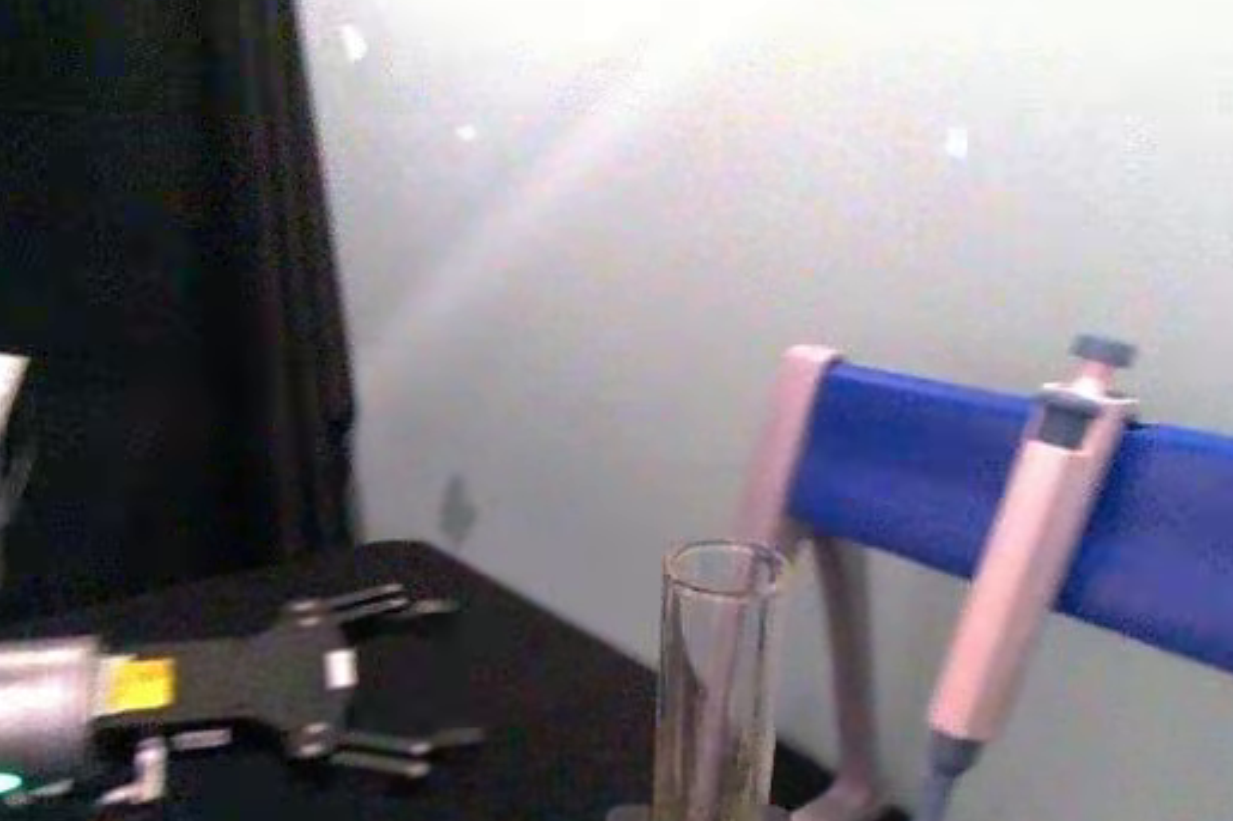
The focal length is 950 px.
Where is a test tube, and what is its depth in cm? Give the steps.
Location: (700, 609)
Endpoints: (654, 779), (766, 787)
Size in the image = √((766 − 654)² + (787 − 779)²) = 112 px
Actual size ≈ 1.5 cm
Depth = focal length × actual size ÷ size in the image = 950 × 1.5 ÷ 112 = 12.7 cm
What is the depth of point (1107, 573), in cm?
30.7
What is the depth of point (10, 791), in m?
0.36
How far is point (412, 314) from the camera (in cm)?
86.5
